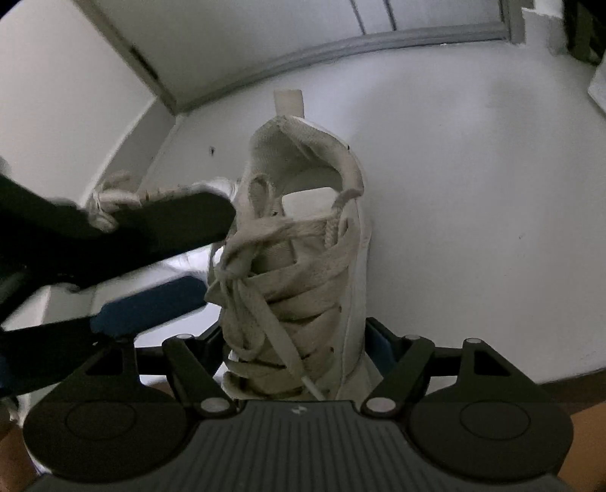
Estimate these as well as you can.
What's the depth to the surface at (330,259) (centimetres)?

9.9 cm

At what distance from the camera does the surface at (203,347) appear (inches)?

3.9 in

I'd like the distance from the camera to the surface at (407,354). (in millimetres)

81 mm

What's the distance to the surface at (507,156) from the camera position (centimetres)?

17.9 cm

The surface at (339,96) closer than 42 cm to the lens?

yes

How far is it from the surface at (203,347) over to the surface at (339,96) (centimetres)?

31.4 cm

